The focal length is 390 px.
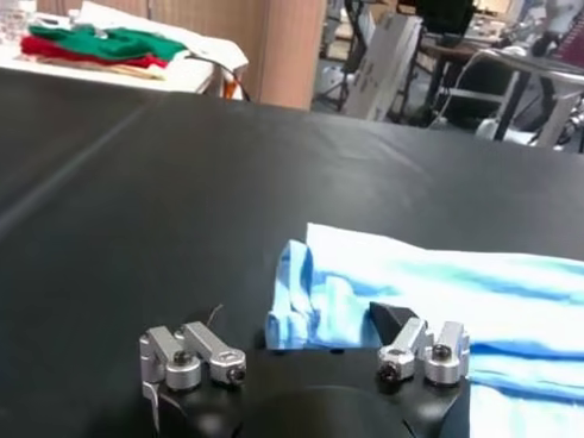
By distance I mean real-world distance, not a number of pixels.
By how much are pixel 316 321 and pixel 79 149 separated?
301 mm

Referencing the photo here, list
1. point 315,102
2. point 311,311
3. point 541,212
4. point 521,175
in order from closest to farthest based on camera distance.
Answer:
point 311,311
point 541,212
point 521,175
point 315,102

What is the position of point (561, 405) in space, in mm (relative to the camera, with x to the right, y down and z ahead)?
(138, 95, 200)

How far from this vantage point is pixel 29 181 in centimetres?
32.2

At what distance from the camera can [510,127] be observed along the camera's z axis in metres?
2.864

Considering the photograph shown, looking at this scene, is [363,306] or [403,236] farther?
[403,236]

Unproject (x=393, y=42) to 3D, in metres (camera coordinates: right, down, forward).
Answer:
(0.609, -1.065, 2.364)

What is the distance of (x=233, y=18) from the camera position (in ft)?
5.492

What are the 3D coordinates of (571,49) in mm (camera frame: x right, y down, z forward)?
(1204, -729, 1692)

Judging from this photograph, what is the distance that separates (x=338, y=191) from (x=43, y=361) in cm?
28.0

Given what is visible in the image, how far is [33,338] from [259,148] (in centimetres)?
30.5

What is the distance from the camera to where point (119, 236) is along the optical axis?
280 mm

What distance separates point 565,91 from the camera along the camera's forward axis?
1.443 metres

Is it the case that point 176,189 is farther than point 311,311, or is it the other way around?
point 176,189

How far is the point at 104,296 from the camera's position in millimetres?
230

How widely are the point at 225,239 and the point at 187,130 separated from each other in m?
0.221

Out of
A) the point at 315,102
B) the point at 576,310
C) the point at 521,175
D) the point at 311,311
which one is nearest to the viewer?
the point at 311,311

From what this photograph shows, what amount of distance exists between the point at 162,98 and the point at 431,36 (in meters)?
2.333

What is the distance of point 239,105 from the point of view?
56.8cm

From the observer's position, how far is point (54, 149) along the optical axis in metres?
0.377

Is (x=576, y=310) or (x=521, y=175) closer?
(x=576, y=310)

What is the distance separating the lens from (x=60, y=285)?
23.2 centimetres

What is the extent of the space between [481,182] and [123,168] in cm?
39.0
